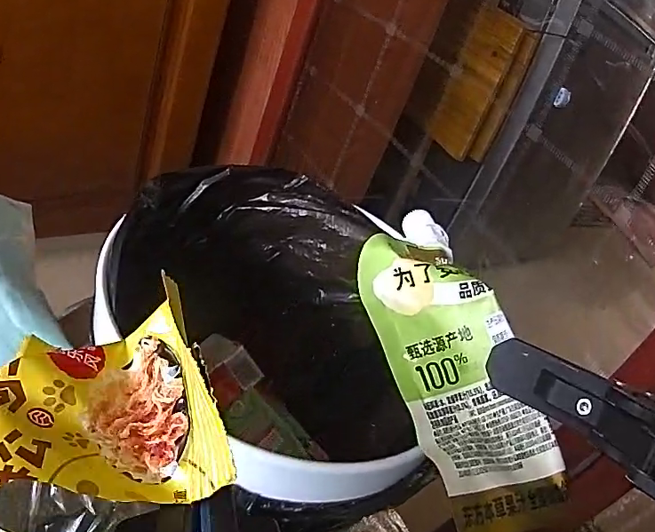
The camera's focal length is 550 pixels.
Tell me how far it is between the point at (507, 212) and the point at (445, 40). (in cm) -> Just about 68.7 centimetres.
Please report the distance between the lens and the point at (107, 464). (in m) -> Roughly 0.090 metres from the viewpoint.
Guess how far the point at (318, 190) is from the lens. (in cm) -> About 33.8 centimetres from the camera.
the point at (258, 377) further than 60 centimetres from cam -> No.
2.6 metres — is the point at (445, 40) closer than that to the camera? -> Yes.
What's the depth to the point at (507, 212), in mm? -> Approximately 507 millimetres.
